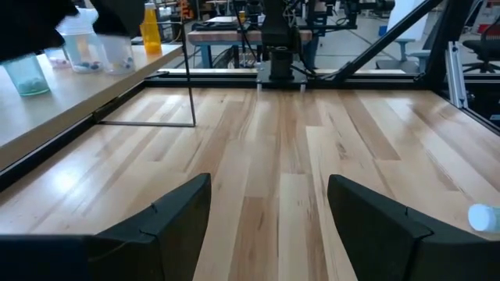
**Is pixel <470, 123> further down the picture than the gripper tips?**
No.

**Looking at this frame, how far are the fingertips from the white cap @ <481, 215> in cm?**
The gap is 26.6 cm.

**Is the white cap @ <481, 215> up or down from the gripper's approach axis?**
You'd move down.

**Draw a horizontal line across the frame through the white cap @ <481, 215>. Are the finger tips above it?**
Yes.

